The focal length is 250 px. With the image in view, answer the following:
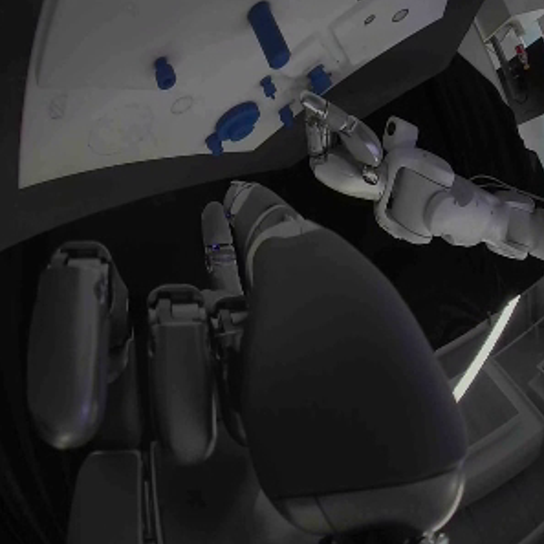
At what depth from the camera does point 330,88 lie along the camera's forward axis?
36.6cm

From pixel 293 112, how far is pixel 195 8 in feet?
0.993

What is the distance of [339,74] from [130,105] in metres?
0.291

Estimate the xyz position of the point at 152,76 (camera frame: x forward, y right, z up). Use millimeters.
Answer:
(140, -84, 110)

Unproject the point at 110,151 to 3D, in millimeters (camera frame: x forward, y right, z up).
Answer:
(207, -164, 97)

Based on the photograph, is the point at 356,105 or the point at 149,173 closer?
the point at 149,173

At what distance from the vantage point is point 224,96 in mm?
242

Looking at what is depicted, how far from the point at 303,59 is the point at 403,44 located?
0.713ft

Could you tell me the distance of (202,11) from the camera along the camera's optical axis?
11.3cm

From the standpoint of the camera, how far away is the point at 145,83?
141 mm

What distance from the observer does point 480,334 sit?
195.5 cm

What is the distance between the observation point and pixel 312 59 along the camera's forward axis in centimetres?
24.0

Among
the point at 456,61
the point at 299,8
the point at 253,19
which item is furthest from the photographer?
the point at 456,61

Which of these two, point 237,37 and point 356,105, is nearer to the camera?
point 237,37

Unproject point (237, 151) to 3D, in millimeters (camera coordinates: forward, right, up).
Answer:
(435, -65, 180)

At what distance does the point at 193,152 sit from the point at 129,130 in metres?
0.137

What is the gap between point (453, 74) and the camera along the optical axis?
0.921 meters

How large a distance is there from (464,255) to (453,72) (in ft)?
2.577

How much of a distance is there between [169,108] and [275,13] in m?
0.125

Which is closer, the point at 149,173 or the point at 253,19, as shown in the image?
the point at 253,19

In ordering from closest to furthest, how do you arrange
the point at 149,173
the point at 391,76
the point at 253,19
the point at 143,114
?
the point at 253,19 → the point at 143,114 → the point at 149,173 → the point at 391,76

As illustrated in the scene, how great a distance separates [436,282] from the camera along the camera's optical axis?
3.466ft

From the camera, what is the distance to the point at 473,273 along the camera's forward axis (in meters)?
1.021
